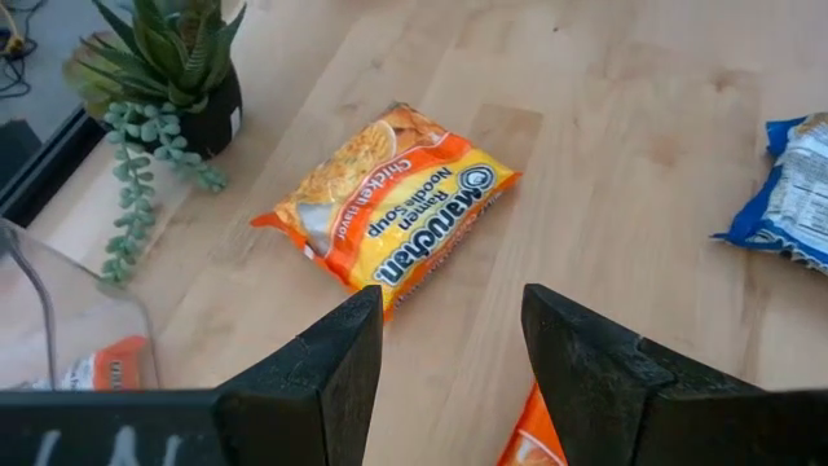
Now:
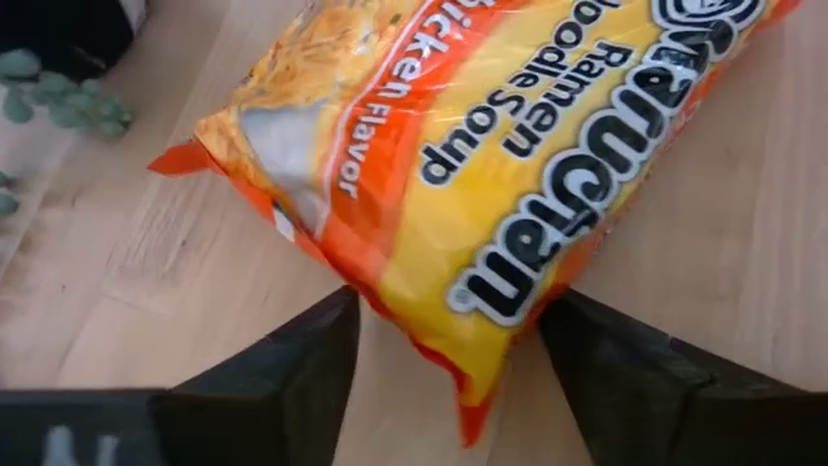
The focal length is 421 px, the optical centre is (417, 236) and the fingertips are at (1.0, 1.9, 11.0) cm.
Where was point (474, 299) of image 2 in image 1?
[382, 276]
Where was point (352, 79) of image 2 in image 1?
[344, 195]
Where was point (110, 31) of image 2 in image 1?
[222, 139]
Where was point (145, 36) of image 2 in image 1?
[237, 142]
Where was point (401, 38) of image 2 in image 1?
[365, 180]
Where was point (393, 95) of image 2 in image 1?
[360, 203]
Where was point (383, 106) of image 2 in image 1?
[356, 207]
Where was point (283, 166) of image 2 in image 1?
[314, 227]
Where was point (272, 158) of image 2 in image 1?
[310, 224]
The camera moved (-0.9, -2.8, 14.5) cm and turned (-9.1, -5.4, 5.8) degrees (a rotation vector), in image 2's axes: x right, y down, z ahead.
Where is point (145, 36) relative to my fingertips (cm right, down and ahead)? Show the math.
Match in image 1: (237, 142)
Lens distortion: small
Corrected for the turn = (237, 142) rotated by (9.1, 5.4, -5.8) degrees = (263, 91)
Shift in x = 263 - 145 = 118 px
Pixels from centre = 263 - 417 = -154 px
Depth = (focal length * move right - pixels from centre * move ahead) / shift = (421 * (-0.9) - (-154) * 14.5) / 118 = (-378.9 - (-2233)) / 118 = 1854.1 / 118 = 15.7 cm
Right of the camera ~ -10.3 cm
Down from the camera ~ -7.6 cm
Offset = (right, down, depth) - fingertips = (-10.3, -7.6, 15.7) - (1.0, 1.9, 11.0) = (-11.3, -9.5, 4.7) cm
If I closed now, would that point be between the fingertips? no
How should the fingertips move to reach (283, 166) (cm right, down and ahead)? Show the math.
Match in image 1: (314, 227)
Lens distortion: small
Corrected for the turn = (314, 227) rotated by (9.1, 5.4, -5.8) degrees = (350, 169)
Shift in x = 350 - 283 = 67 px
Pixels from centre = 350 - 417 = -67 px
Depth = (focal length * move right - pixels from centre * move ahead) / shift = (421 * (-0.9) - (-67) * 14.5) / 67 = (-378.9 - (-971.5)) / 67 = 592.6 / 67 = 8.8 cm
Right of the camera = (x - centre x) * depth / focal length = (283 - 417) * 8.8 / 421 = -2.8 cm
Down from the camera = (y - centre y) * depth / focal length = (166 - 236) * 8.8 / 421 = -1.5 cm
Offset = (right, down, depth) - fingertips = (-2.8, -1.5, 8.8) - (1.0, 1.9, 11.0) = (-3.8, -3.4, -2.2) cm
If I closed now, would that point be between the fingertips? no
